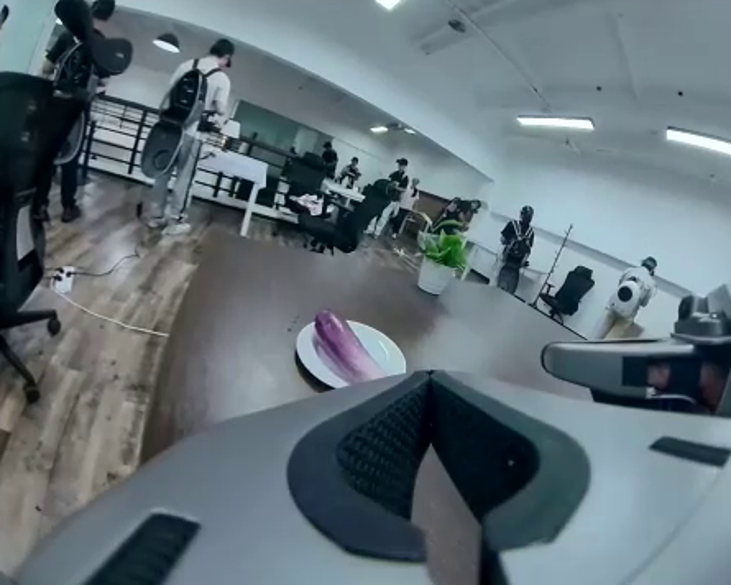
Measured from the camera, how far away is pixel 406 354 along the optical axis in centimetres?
42.0

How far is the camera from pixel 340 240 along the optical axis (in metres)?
2.379

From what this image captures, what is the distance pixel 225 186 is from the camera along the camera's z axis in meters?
3.269

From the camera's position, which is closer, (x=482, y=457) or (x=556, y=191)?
(x=482, y=457)

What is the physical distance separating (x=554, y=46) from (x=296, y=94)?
4.283 meters

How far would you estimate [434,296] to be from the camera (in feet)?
2.396

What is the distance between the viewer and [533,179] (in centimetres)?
380.3

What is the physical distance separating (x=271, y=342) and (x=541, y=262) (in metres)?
4.745

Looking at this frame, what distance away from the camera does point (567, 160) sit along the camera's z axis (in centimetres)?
324.3

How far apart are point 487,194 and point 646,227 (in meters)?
3.172

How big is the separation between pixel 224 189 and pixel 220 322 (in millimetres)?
3611

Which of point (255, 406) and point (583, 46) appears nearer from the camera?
point (255, 406)

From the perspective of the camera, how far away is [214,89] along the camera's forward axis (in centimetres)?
155.9

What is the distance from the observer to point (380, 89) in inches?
124.91

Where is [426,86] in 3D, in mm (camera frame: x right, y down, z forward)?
(886, -3514, 3274)

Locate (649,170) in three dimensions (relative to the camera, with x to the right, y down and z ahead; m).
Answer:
(4.650, -1.910, 2.104)

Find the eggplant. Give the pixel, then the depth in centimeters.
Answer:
(334, 339), 34.7 centimeters

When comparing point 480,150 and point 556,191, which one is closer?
point 556,191
